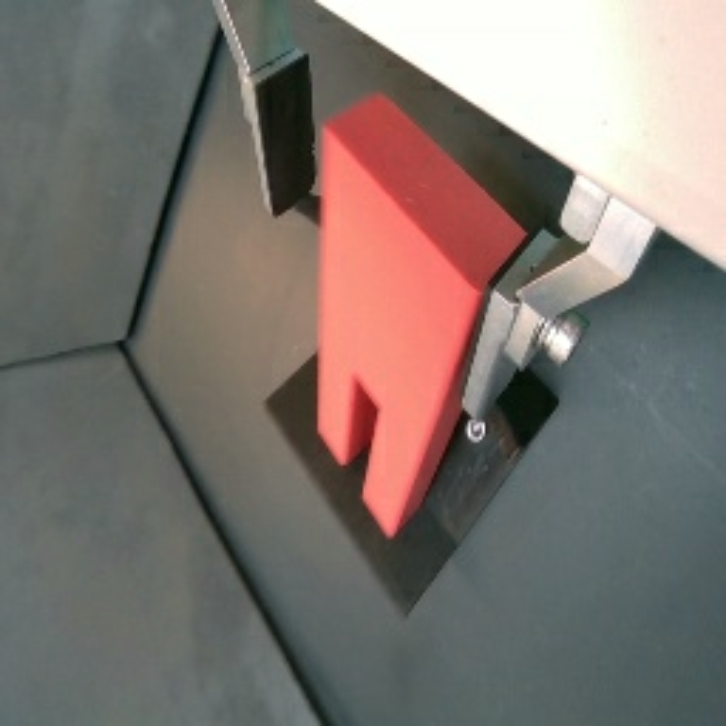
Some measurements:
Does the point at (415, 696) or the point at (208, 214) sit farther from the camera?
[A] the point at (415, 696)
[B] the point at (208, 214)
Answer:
B
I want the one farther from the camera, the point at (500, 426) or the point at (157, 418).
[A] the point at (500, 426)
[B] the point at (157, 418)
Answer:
B
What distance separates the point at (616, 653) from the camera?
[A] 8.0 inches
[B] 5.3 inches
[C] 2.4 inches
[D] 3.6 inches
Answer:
A
